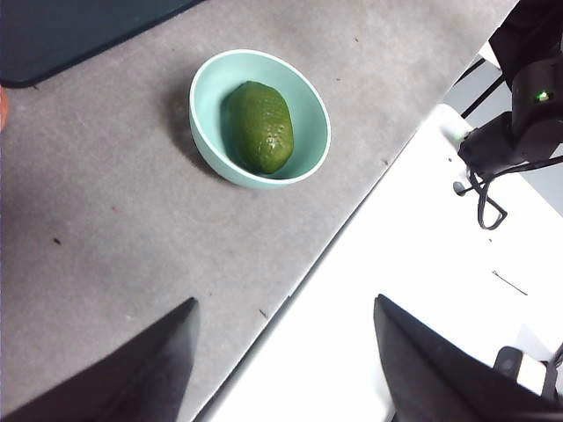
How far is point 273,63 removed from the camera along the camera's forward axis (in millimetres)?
345

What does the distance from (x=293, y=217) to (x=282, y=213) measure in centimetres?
1.1

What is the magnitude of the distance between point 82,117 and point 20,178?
0.065 metres

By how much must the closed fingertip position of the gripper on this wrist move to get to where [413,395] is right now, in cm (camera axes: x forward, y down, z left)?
(-3.2, 1.2, -2.8)

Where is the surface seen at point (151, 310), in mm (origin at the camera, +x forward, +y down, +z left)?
(287, 71, 98)

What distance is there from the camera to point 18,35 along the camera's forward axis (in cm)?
30.5

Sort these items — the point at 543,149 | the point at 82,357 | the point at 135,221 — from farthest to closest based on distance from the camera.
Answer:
the point at 543,149 → the point at 135,221 → the point at 82,357

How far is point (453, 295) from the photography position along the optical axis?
0.421 metres

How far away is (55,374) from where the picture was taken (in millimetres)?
251

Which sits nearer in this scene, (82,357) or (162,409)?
(162,409)

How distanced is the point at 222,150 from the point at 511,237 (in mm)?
370

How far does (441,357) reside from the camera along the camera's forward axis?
84mm

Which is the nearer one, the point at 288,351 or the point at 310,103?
the point at 288,351

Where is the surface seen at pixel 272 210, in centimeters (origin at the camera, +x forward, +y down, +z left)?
(35.9, -0.1, 1.4)

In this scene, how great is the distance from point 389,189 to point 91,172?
288 mm

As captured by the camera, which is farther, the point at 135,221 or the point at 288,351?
the point at 288,351

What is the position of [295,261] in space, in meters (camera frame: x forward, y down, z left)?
(0.351, 0.044, -0.006)

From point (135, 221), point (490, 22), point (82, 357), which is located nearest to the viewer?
point (82, 357)

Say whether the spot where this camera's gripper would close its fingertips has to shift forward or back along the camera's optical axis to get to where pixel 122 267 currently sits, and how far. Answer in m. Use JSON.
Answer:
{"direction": "forward", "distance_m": 0.165}

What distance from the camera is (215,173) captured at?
347 mm

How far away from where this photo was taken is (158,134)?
13.17 inches

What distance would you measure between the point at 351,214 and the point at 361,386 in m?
0.158

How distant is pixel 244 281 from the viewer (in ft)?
1.066

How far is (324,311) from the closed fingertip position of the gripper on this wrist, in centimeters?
23.5

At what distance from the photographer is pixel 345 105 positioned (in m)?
0.443

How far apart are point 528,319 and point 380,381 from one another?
223 mm

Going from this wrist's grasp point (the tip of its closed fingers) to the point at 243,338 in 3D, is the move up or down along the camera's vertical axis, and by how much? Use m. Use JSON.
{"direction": "down", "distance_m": 0.068}
